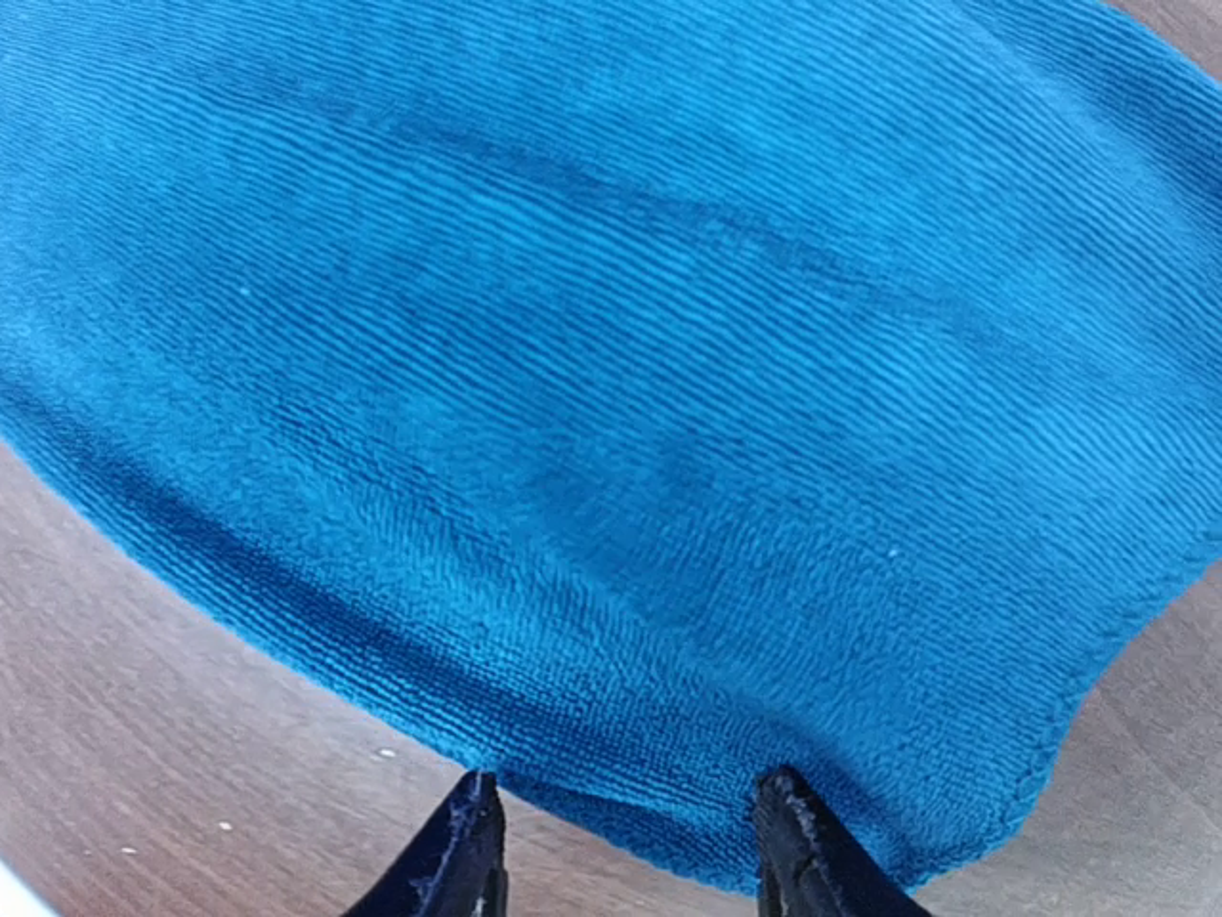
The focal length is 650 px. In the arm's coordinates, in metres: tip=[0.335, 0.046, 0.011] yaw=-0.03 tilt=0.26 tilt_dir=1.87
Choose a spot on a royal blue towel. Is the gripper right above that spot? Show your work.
Royal blue towel: pixel (676, 396)
Where the gripper would land: (630, 801)
Gap right in the picture ≈ 0.007 m
Gap up in the picture ≈ 0.062 m
Picture right, in the arm's axes = (cos(yaw), sin(yaw)) = (cos(-0.03), sin(-0.03)) = (1.000, -0.030)
Picture up, in the arm's axes = (-sin(yaw), cos(yaw)) = (0.030, 1.000)
Move = gap right * picture right + gap up * picture up = 0.007 * (1.000, -0.030) + 0.062 * (0.030, 1.000) = (0.009, 0.062) m
New position = tip + move = (0.335, 0.046) + (0.009, 0.062) = (0.344, 0.108) m
Length of the move = sqrt(0.009^2 + 0.062^2) = 0.063 m
Lined up (within 0.02 m)? 0.063 >= 0.02, so no
